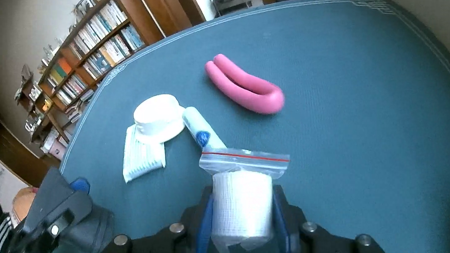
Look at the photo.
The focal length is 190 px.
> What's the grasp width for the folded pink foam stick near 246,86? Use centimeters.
Roughly 3.1 cm.
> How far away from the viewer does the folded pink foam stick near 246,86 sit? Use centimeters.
About 17.3 cm from the camera.
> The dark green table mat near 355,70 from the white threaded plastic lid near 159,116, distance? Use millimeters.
approx 196 mm
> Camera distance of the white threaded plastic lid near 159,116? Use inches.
It's roughly 6.6 in from the lens.
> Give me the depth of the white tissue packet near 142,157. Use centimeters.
Maybe 16.9 cm.
